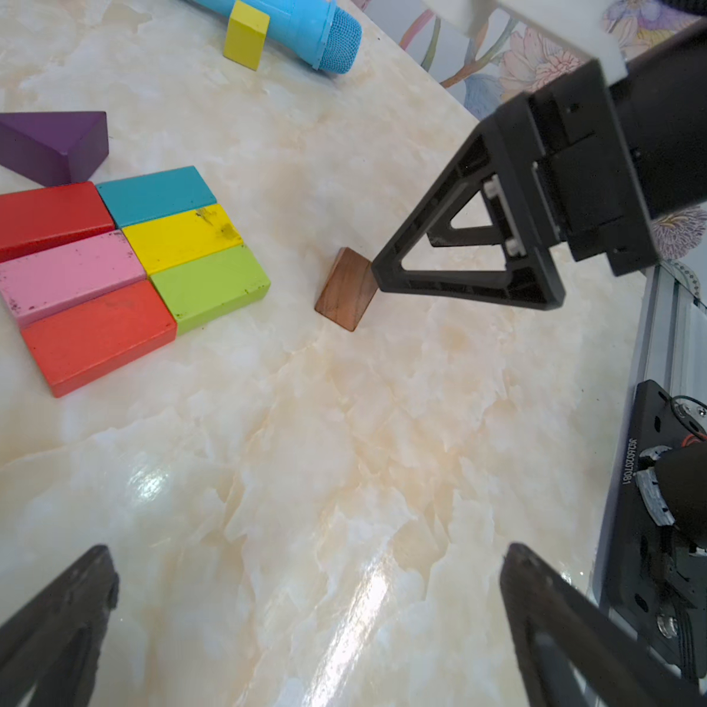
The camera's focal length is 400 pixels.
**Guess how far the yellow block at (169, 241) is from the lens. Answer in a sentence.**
The camera's distance to the yellow block at (169, 241) comes out to 21.7 cm.

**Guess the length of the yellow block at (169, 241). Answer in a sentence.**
Lengthwise, the yellow block at (169, 241) comes in at around 5.7 cm.

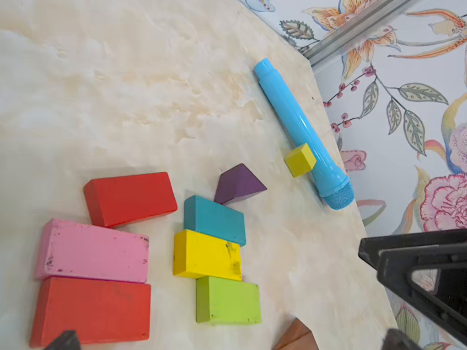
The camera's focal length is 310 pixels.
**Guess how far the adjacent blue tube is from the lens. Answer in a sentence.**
The camera's distance to the adjacent blue tube comes out to 44.1 cm.

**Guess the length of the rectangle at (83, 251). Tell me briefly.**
Lengthwise, the rectangle at (83, 251) comes in at around 6.0 cm.

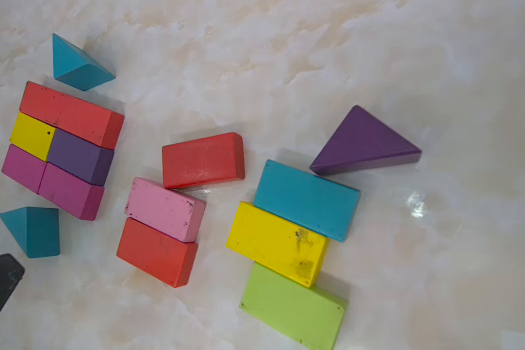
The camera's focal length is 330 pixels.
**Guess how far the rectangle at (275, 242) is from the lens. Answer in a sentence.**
The camera's distance to the rectangle at (275, 242) comes out to 20.6 cm.

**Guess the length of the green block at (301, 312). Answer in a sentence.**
Lengthwise, the green block at (301, 312) comes in at around 6.0 cm.

